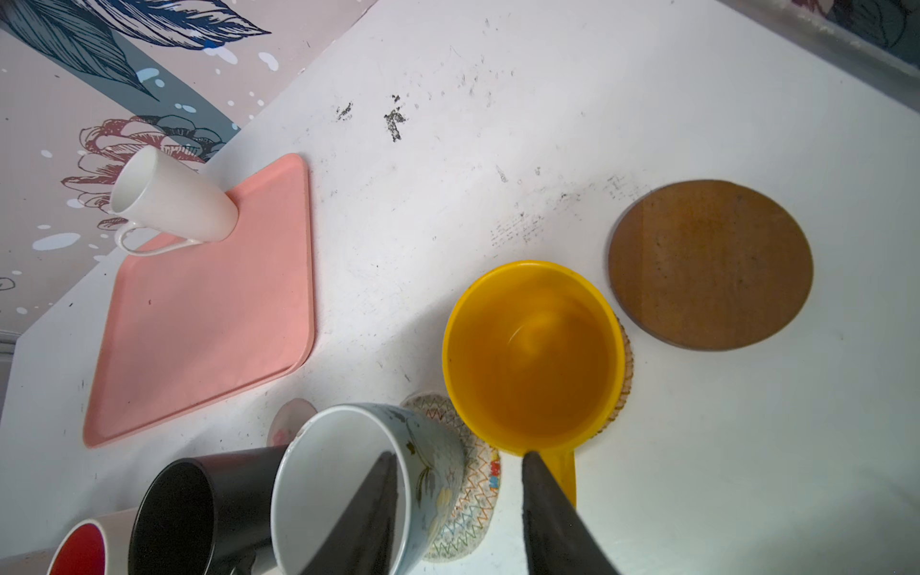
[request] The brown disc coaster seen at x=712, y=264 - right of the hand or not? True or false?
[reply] true
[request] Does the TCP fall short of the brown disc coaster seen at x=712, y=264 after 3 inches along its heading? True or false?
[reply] true
